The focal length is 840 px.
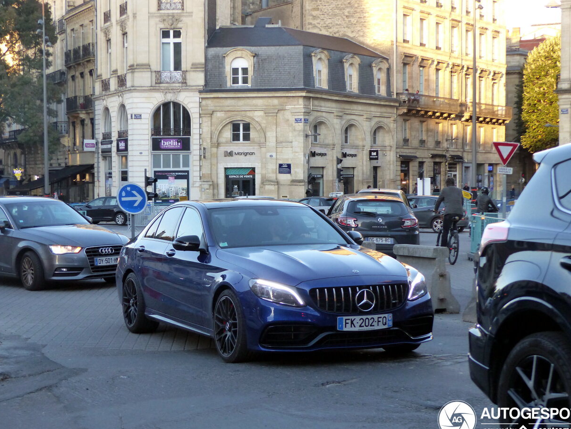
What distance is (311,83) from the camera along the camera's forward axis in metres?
52.9

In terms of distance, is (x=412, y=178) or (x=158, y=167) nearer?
(x=158, y=167)

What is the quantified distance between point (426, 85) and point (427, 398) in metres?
60.9

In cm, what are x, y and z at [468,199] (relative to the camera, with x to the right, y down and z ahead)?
(768, -61, 3503)

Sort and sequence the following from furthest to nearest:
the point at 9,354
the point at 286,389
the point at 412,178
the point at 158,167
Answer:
1. the point at 412,178
2. the point at 158,167
3. the point at 9,354
4. the point at 286,389

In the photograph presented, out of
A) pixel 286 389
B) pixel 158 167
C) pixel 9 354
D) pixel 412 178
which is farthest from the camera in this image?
pixel 412 178

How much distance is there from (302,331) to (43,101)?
55.6 m

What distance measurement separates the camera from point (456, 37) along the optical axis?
224ft

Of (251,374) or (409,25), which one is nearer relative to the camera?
(251,374)

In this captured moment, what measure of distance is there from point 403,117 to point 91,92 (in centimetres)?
2322

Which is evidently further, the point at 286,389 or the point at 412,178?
the point at 412,178

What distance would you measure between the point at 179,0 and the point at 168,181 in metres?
11.6

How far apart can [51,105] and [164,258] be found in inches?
2468

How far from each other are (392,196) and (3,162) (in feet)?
220

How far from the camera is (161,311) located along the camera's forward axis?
8.97m

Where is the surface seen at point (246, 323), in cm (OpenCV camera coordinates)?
(-34, 95, 727)

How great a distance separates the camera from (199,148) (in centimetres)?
5255

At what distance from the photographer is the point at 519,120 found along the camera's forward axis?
3091 inches

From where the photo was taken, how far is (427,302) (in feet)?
24.9

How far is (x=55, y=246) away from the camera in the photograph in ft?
46.8

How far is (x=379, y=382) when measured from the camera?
6.61 m

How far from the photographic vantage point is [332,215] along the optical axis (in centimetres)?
1910

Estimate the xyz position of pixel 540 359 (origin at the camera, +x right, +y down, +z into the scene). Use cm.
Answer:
(119, 67, 390)
